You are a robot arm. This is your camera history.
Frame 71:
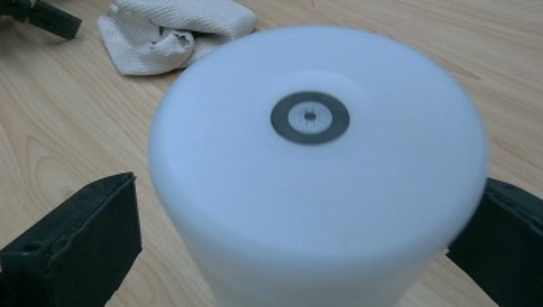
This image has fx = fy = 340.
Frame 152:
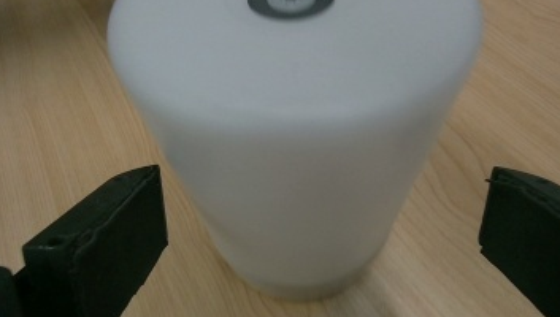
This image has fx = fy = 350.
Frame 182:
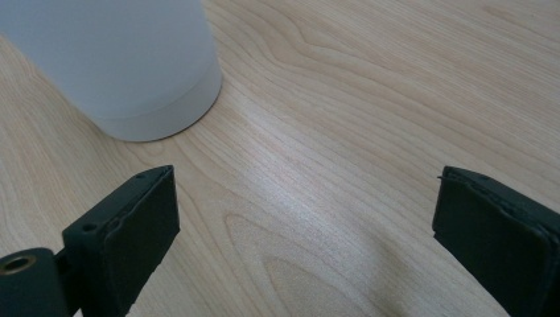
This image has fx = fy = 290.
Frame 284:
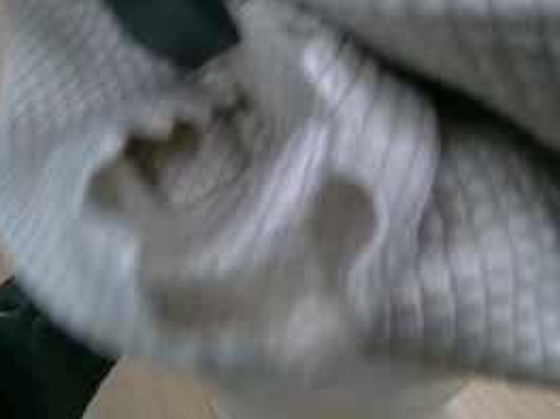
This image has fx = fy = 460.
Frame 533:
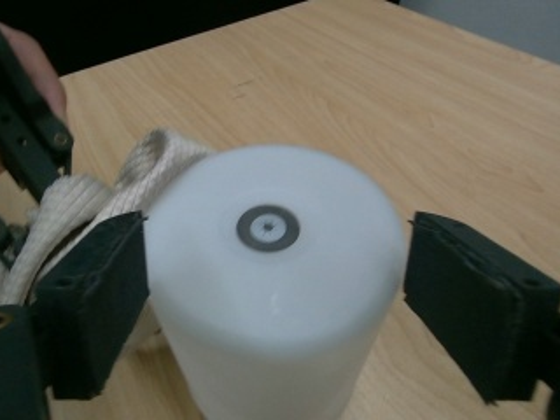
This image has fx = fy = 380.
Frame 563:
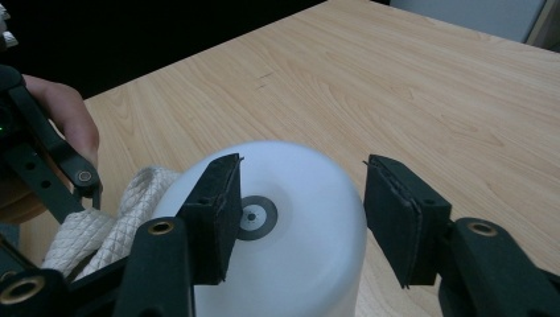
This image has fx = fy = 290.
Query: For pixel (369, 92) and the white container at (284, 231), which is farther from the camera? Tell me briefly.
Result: Pixel (369, 92) is further.
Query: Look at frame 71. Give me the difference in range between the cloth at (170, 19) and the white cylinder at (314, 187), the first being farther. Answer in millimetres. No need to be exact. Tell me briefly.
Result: My estimate is 235 millimetres.
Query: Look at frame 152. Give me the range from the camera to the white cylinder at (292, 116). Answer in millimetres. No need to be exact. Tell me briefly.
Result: The depth is 63 millimetres.
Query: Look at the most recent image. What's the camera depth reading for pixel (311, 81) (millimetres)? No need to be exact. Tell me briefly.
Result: That's 373 millimetres.
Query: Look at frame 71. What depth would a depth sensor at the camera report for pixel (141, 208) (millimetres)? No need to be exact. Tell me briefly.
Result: Depth: 209 millimetres.
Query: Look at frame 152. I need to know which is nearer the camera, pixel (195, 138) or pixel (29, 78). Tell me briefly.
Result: Pixel (195, 138) is closest.
